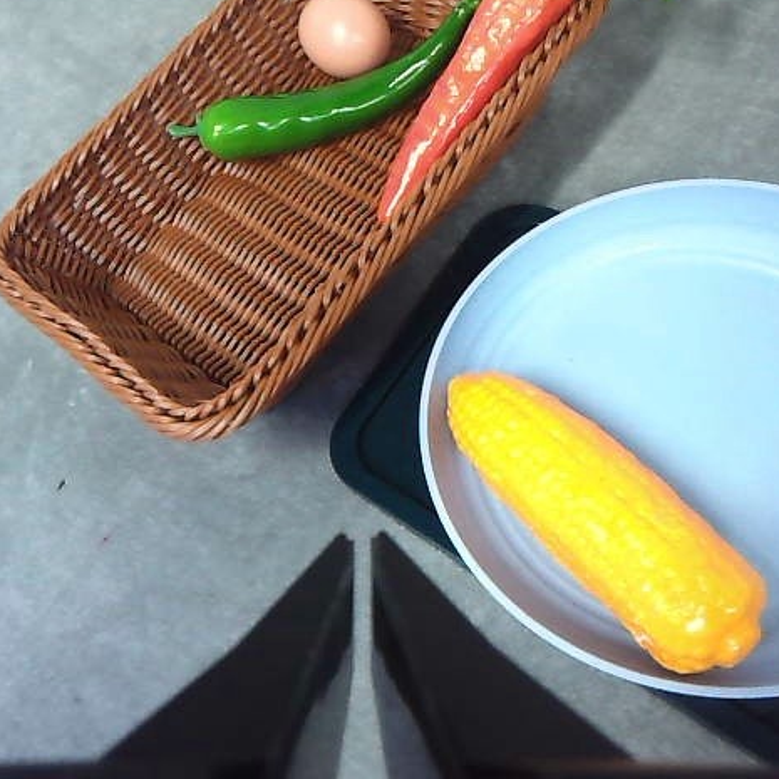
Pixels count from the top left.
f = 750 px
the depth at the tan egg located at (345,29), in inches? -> 15.6 inches.
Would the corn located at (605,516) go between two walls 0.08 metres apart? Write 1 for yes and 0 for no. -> 1
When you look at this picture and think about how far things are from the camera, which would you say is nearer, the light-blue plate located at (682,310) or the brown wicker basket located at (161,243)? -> The light-blue plate.
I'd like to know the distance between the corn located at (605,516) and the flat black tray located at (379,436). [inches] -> 4.4 inches.
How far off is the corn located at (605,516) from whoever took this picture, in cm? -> 25.0 centimetres.
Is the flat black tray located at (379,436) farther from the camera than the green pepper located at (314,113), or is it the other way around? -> The green pepper.
